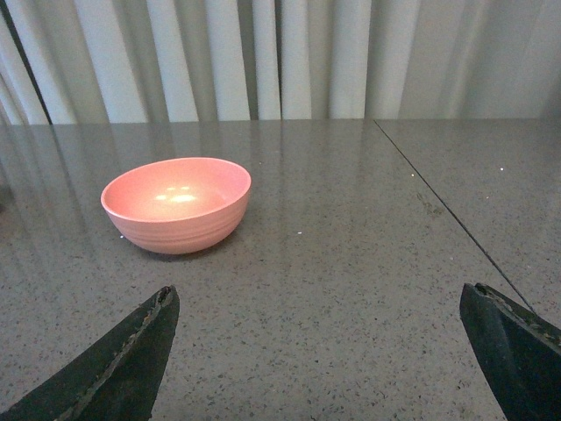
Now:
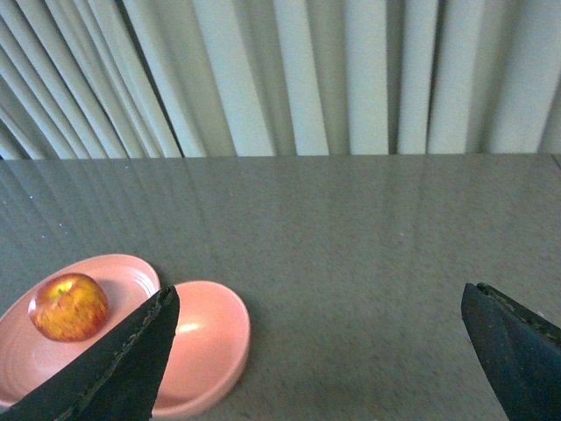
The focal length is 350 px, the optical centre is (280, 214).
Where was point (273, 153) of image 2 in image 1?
[146, 120]
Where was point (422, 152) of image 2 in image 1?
[279, 118]
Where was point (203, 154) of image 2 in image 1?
[74, 122]
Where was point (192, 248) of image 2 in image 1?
[48, 175]
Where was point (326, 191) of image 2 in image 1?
[191, 139]
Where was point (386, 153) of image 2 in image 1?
[248, 119]
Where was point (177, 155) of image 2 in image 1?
[44, 122]
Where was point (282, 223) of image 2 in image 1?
[146, 156]
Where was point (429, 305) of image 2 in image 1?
[267, 188]
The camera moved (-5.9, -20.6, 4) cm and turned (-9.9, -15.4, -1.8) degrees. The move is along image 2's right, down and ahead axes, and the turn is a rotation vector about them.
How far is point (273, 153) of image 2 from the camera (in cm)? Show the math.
Same point in image 1: (146, 120)
Lens distortion: small
Without the rotation = (146, 120) rotated by (9.9, 15.4, 1.8) degrees = (245, 57)
Disparity in y = 57 − 153 = -96 px
Pixels from centre = 57 − 214 = -157 px
Depth = (focal length × move down − pixels from centre × move ahead) ÷ disparity = (350 × (-20.6) − (-157) × 4) ÷ (-96) = (-7210 − (-628)) ÷ (-96) = -6582 ÷ (-96) = 68.6 cm
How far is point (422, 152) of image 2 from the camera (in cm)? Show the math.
Same point in image 1: (279, 118)
Lens distortion: small
Without the rotation = (279, 118) rotated by (9.9, 15.4, 1.8) degrees = (383, 45)
Disparity in y = 45 − 152 = -107 px
Pixels from centre = 45 − 214 = -169 px
Depth = (focal length × move down − pixels from centre × move ahead) ÷ disparity = (350 × (-20.6) − (-169) × 4) ÷ (-107) = (-7210 − (-676)) ÷ (-107) = -6534 ÷ (-107) = 61.1 cm
